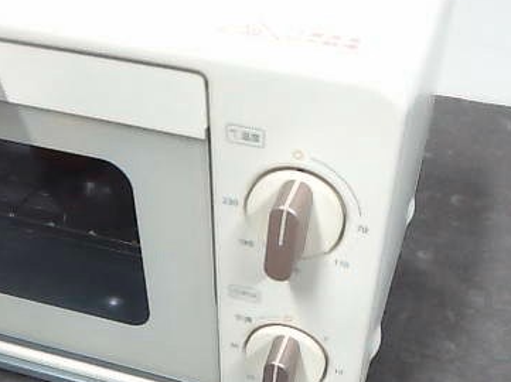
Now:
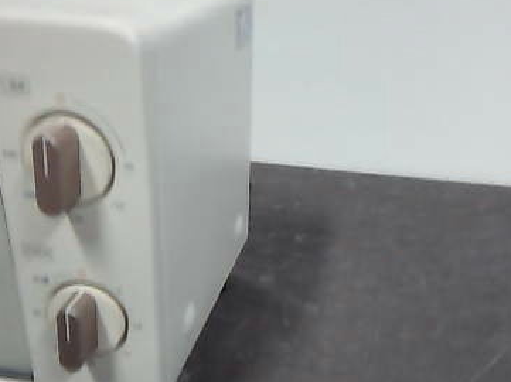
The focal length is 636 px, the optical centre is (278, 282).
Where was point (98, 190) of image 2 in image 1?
[323, 246]
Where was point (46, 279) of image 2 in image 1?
[249, 318]
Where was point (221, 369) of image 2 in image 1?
[388, 372]
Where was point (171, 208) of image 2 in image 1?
[389, 254]
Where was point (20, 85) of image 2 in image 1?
[254, 137]
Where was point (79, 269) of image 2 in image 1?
[287, 314]
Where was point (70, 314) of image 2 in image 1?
[279, 366]
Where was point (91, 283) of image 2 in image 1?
[296, 327]
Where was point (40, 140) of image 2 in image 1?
[280, 211]
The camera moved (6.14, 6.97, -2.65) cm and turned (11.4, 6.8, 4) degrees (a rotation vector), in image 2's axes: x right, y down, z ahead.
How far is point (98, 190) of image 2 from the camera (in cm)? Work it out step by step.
In image 1: (323, 246)
Lens distortion: small
Without the rotation = (323, 246) rotated by (-11.4, -6.8, -4) degrees = (249, 373)
Shift in y = 373 - 190 = 183 px
Pixels from centre = 373 - 282 = 91 px
Depth = (focal length · move down - pixels from centre · move ahead) / shift = (636 · 6.97 - 91 · (-2.65)) / 183 = (4432.92 - (-241.15)) / 183 = 4674.07 / 183 = 25.5 cm
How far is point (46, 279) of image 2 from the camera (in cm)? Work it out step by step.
In image 1: (249, 318)
Lens distortion: small
Without the rotation = (249, 318) rotated by (-11.4, -6.8, -4) degrees = (177, 454)
Shift in y = 454 - 279 = 175 px
Pixels from centre = 454 - 282 = 172 px
Depth = (focal length · move down - pixels from centre · move ahead) / shift = (636 · 6.97 - 172 · (-2.65)) / 175 = (4432.92 - (-455.8)) / 175 = 4888.72 / 175 = 27.9 cm
